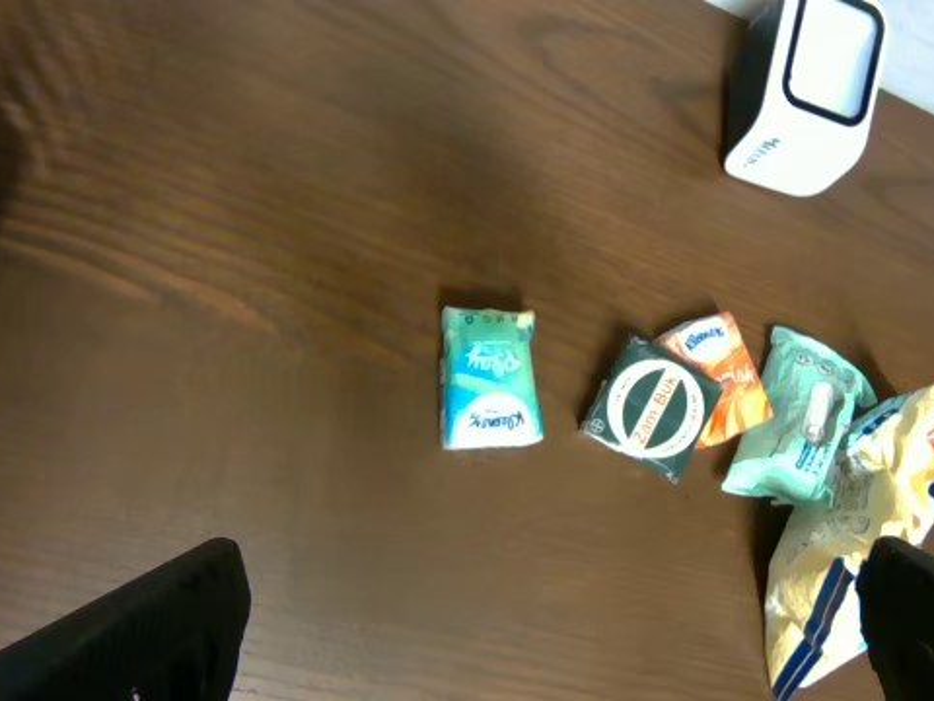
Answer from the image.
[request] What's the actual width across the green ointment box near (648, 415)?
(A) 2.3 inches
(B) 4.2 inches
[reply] A
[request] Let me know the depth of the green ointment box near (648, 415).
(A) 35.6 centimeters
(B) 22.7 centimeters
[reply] A
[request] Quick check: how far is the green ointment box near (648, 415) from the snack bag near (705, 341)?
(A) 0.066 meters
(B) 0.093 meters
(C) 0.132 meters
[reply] A
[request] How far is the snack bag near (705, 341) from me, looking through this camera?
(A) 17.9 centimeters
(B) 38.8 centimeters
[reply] B
